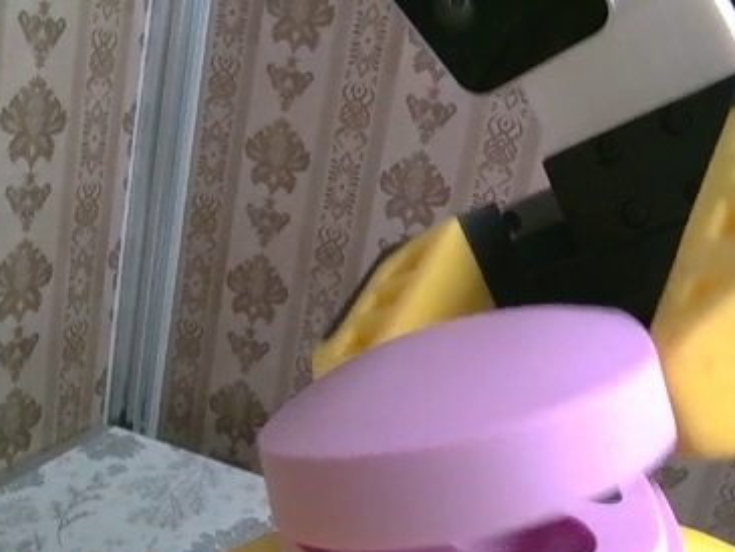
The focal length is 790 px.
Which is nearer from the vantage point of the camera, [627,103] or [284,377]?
[627,103]

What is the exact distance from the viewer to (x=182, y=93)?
2.548 ft

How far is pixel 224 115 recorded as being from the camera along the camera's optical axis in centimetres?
78.5

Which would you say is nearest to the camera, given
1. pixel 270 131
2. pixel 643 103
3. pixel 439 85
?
pixel 643 103

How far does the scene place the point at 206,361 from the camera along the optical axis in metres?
0.842

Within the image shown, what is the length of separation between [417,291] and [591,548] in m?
0.092

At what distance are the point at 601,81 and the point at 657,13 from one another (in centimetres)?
1.7

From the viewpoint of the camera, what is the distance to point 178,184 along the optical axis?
0.805 meters

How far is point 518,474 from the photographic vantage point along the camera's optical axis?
0.061 metres

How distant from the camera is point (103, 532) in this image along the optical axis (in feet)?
2.101

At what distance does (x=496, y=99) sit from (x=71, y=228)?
1.303 feet

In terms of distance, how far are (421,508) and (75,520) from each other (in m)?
0.658

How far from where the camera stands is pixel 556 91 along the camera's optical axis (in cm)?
16.1

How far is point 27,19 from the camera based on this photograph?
635mm

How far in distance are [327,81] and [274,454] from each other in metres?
0.697

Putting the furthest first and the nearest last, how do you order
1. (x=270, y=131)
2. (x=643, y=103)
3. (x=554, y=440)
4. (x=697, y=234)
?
(x=270, y=131) > (x=643, y=103) > (x=697, y=234) > (x=554, y=440)

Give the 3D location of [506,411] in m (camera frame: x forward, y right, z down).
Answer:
(0.063, 0.011, 0.011)

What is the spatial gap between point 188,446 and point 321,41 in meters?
0.448

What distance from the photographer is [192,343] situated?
0.845m

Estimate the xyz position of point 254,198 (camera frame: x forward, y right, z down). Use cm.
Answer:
(78.8, -10.8, -7.6)

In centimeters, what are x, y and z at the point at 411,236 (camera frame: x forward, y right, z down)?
(73.4, 4.3, -3.6)

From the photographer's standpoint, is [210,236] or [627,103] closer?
[627,103]

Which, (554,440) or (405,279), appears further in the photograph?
(405,279)
